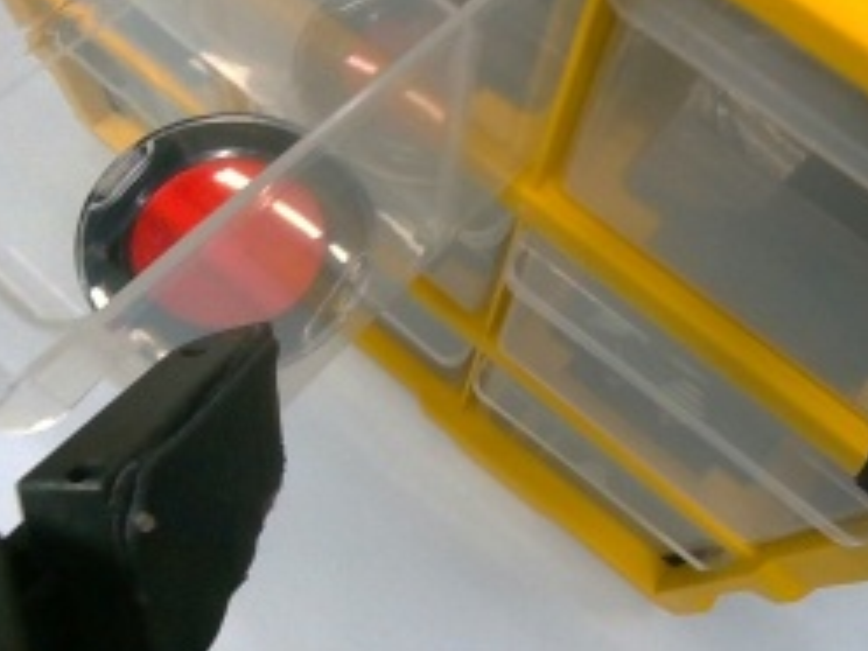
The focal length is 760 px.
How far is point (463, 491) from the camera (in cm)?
37.3
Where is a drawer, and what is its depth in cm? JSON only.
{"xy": [589, 348], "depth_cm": 19.9}
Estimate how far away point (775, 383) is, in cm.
17.9
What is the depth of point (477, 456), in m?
0.376
